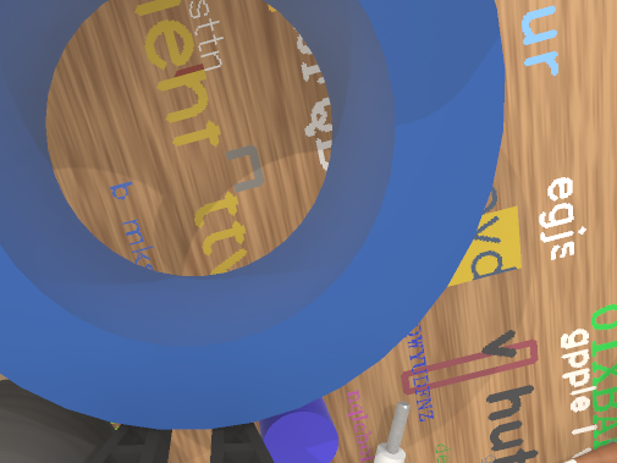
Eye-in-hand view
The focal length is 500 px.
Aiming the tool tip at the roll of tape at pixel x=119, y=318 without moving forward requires 1.4cm to the left and 3.2cm up.
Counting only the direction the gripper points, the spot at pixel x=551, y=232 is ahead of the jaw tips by 2.1cm.
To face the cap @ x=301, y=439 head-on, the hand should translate 2.9cm to the right and 0.9cm down.
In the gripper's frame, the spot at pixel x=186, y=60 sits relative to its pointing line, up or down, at 8.6cm up.
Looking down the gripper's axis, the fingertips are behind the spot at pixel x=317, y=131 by 1.9cm.
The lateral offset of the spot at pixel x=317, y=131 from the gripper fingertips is 3.3cm to the right.
